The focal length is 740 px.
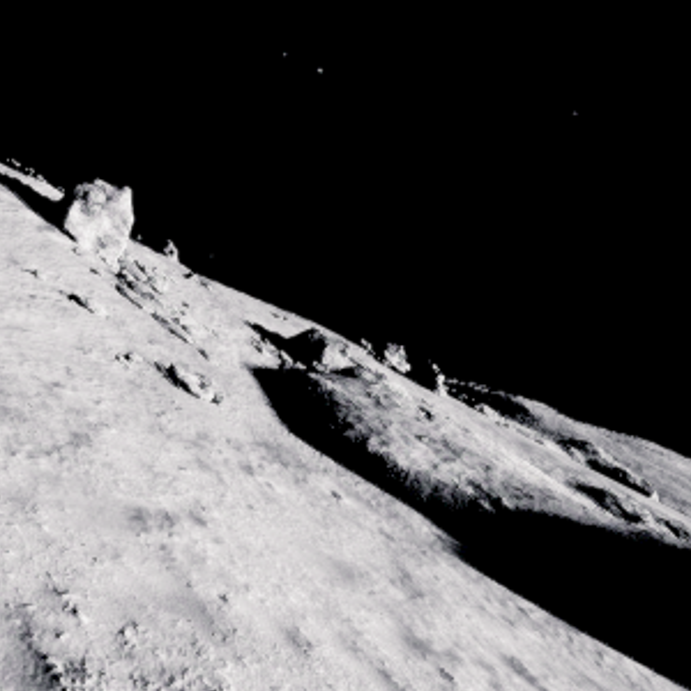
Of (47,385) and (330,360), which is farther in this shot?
(330,360)

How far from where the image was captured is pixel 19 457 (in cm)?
755

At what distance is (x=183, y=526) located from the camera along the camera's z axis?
850cm

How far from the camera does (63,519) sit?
663 centimetres

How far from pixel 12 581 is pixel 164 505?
3782 millimetres

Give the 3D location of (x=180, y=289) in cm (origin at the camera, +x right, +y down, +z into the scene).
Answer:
(-793, -271, 3454)

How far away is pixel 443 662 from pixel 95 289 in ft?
58.3

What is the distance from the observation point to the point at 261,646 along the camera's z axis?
657cm

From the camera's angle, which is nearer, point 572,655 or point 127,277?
point 572,655

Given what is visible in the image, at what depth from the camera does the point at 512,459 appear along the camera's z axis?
30.5 meters

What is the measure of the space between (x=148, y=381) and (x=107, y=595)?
39.5ft

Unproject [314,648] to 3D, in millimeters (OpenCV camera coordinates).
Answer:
(-362, 2733, 7303)

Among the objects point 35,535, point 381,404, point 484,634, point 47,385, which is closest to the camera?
point 35,535

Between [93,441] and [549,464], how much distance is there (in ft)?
167

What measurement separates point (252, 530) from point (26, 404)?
351 cm

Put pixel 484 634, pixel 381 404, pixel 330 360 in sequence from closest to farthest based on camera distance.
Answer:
pixel 484 634
pixel 381 404
pixel 330 360

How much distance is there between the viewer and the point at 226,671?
567 centimetres

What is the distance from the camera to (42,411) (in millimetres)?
9888

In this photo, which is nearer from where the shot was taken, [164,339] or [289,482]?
[289,482]

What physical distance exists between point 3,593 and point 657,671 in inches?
710

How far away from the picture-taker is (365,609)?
973 centimetres

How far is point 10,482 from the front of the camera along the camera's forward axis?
6.74 metres

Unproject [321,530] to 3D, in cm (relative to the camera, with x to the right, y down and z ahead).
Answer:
(-51, 297, 1280)
